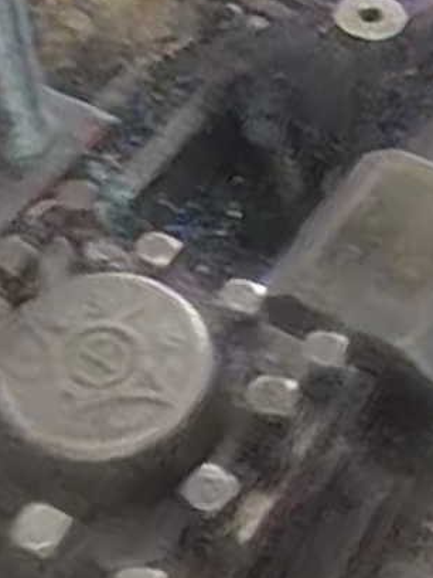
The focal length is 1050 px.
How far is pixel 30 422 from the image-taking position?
1.287ft

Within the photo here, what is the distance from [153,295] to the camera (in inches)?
16.66

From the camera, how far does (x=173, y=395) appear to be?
397mm

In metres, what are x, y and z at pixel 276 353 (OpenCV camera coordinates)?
(0.027, 0.028, 0.464)

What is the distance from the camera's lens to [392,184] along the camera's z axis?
1.968ft

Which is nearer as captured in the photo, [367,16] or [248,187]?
[367,16]

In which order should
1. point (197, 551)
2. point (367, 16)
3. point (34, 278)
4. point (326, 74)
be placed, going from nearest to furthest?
point (197, 551), point (34, 278), point (367, 16), point (326, 74)

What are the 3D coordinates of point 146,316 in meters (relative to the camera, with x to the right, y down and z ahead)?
(-0.027, 0.010, 0.418)

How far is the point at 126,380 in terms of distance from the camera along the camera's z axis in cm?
40.1

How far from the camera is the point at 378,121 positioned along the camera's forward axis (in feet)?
2.620

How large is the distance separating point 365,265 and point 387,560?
0.506ft

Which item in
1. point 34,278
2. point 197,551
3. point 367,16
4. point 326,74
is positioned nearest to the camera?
point 197,551

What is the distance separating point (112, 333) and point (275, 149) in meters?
0.437

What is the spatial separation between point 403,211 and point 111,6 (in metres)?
1.623

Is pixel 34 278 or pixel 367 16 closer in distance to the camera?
pixel 34 278

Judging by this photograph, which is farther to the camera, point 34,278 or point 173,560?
point 34,278

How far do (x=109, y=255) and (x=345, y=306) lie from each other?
0.138 meters

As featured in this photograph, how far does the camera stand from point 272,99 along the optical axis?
32.14 inches

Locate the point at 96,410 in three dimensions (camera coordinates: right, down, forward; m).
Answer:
(-0.044, 0.044, 0.395)

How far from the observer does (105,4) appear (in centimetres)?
208.1

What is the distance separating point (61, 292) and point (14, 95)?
1.124ft

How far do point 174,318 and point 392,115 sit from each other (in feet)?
1.427

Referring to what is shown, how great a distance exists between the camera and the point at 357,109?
800 millimetres
